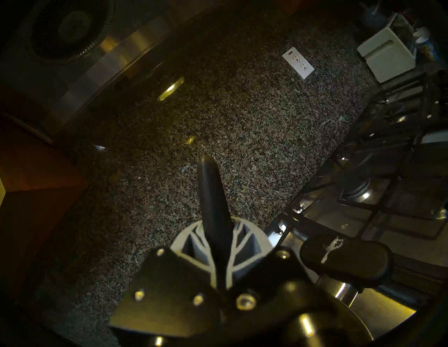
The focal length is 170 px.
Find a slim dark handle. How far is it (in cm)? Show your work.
Pixel: (217, 221)
Opposite edges: (202, 223), (230, 218)
Size in pixels = sqrt((230 - 202)^2 + (223 - 218)^2) = 28 px
Actual size ≈ 1.8 cm
Depth = focal length * actual size / size in pixels = 170 * 1.8 / 28 = 10.9 cm
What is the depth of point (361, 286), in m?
0.094
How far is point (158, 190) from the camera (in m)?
0.478
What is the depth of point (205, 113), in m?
0.497
